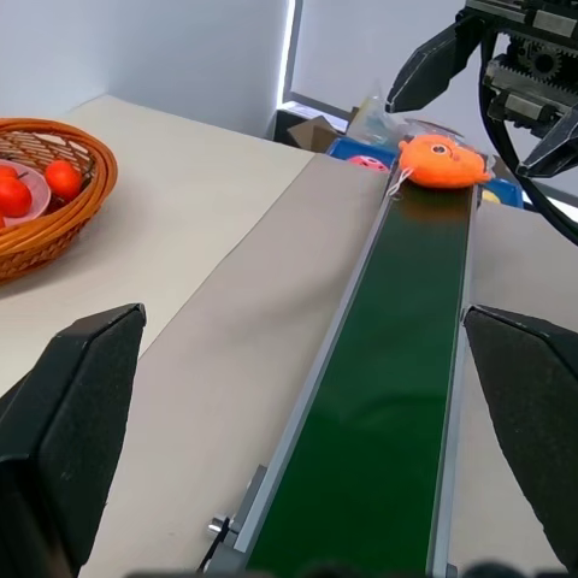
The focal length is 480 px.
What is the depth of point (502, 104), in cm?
23.2
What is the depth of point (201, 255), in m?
0.474
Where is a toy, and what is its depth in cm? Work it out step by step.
Pixel: (438, 161)
Edge pixels: (399, 160), (485, 160)
Span in the image = 485 - 399 = 86 px
True span ~ 9.2 cm
Distance from the camera = focal length * true span / span in the image = 480 * 9.2 / 86 = 51.3 cm
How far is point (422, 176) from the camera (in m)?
0.501
